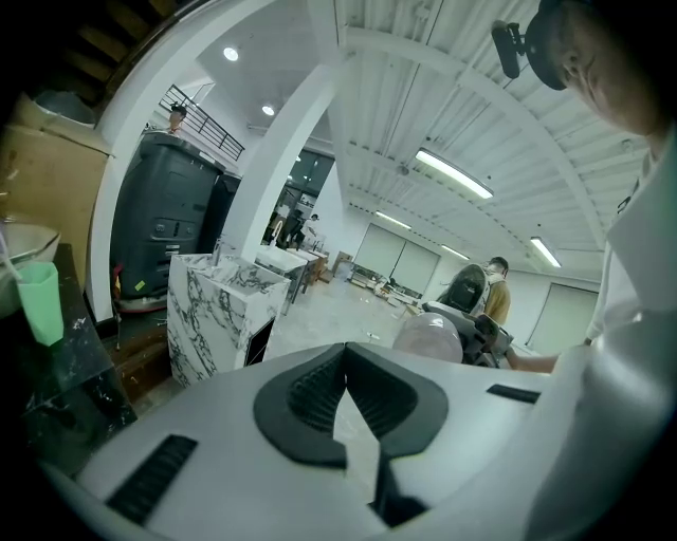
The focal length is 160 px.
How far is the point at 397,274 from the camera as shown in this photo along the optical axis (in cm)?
539.8

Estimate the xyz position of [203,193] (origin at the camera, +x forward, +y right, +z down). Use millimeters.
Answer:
(811, -909, -502)

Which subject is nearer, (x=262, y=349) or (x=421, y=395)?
(x=421, y=395)

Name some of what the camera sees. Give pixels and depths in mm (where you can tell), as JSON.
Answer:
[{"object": "sink counter", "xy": [217, 312], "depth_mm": 519}, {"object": "person", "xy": [495, 287]}]

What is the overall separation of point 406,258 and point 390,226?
124.3cm

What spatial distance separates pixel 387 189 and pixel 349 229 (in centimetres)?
214.2

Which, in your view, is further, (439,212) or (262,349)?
(439,212)

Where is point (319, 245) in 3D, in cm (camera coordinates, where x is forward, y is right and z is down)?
(553.0, -74.1, -83.5)

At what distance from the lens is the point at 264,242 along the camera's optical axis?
2875 millimetres

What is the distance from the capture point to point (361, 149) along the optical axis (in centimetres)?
247.3

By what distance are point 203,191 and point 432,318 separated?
4.338ft

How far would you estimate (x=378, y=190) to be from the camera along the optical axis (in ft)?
12.809

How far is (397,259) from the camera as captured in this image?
5378 millimetres

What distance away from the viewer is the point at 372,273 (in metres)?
5.459

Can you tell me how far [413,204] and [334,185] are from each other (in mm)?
2994

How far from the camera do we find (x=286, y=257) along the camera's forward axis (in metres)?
1.686

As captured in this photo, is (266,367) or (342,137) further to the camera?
(342,137)

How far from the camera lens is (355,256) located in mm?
5539
